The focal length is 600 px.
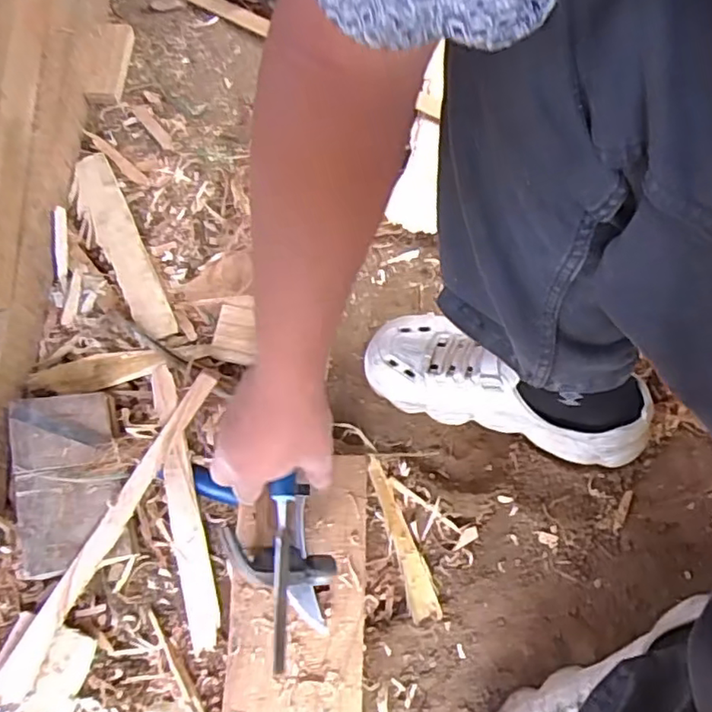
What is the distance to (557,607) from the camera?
57.5 centimetres

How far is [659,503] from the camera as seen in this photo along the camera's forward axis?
0.603 metres

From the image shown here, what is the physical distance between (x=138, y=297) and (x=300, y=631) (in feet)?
1.311

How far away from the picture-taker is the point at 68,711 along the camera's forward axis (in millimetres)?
536

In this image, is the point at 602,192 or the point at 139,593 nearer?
the point at 602,192

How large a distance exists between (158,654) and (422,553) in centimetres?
26.9

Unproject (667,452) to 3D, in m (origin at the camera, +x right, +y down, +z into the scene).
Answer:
(0.321, 0.099, 0.621)

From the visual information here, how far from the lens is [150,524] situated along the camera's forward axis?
60.2cm

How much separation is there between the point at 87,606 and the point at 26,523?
0.320 ft

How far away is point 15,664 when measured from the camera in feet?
1.765

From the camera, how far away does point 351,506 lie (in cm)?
55.9

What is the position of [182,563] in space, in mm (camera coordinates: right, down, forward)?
(-166, 199, 579)

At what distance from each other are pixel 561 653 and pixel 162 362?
1.616 ft

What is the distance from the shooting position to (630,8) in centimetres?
23.2

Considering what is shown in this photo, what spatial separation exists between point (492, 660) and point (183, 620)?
29.8cm

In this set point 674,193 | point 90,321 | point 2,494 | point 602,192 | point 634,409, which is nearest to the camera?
point 674,193

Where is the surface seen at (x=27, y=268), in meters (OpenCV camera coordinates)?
(-0.362, -0.096, 0.664)

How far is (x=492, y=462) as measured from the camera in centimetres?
62.3

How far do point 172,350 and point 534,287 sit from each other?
411 millimetres

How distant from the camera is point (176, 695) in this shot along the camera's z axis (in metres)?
0.554

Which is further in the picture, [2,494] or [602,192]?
[2,494]

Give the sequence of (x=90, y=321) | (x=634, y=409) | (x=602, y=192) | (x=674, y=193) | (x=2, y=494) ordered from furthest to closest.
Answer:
(x=90, y=321)
(x=2, y=494)
(x=634, y=409)
(x=602, y=192)
(x=674, y=193)
